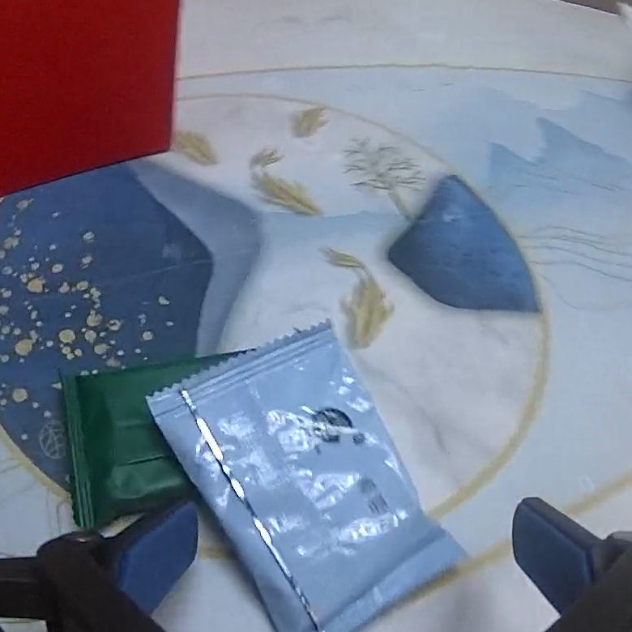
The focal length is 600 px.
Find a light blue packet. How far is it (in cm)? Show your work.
Location: (278, 433)
Endpoints: (235, 357), (380, 611)
Size in the image = √((380 − 235)² + (611 − 357)²) = 292 px
True size ≈ 8.2 cm
Distance from the camera = focal length × true size ÷ size in the image = 600 × 8.2 ÷ 292 = 16.8 cm
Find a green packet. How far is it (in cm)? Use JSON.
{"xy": [125, 463], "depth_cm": 16.4}
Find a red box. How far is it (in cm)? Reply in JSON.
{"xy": [44, 60], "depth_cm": 18.9}
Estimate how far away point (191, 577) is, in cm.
16.2
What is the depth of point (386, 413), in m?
0.21
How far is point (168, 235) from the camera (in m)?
0.23
